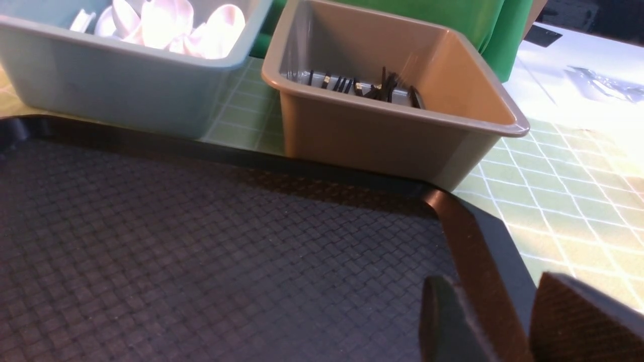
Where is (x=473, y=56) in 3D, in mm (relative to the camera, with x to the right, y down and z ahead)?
(146, -136, 468)

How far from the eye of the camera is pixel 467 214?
349 mm

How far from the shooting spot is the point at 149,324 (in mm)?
247

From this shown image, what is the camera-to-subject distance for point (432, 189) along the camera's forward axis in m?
0.389

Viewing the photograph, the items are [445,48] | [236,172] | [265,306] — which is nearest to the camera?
[265,306]

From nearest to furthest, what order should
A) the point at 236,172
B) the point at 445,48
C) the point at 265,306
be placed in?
the point at 265,306
the point at 236,172
the point at 445,48

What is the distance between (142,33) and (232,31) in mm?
106

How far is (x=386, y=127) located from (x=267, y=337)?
0.180 meters

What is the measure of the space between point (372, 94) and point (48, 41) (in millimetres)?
345

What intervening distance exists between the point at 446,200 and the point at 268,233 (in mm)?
151

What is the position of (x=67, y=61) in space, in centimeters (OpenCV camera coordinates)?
(-19.9, -9.7, 34.6)

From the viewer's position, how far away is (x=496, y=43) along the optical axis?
631 millimetres

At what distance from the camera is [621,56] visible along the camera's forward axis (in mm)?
906

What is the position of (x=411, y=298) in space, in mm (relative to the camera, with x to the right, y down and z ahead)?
(53, 71, 296)

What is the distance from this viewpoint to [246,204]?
345 mm

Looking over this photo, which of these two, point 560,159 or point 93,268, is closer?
point 93,268

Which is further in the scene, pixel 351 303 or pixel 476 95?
pixel 476 95

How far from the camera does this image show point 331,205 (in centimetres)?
36.1

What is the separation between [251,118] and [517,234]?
27.2cm

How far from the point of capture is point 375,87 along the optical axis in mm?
583

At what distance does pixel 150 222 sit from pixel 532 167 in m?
0.383

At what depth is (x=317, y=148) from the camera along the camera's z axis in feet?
1.241

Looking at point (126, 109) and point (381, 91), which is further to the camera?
point (381, 91)
